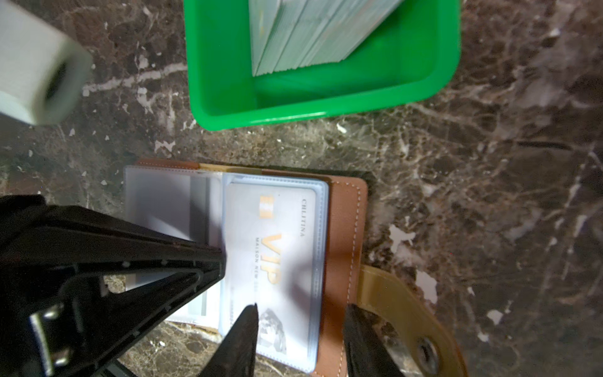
The spot at pixel (59, 280) lies at roughly 3.0 inches from the camera.
Checking the spot at pixel (111, 195) against the spot at pixel (480, 77), the farther from the camera turns out to be the spot at pixel (111, 195).
From the viewpoint, the spot at pixel (67, 121) is farther than the spot at pixel (62, 295) by approximately 4.1 inches.
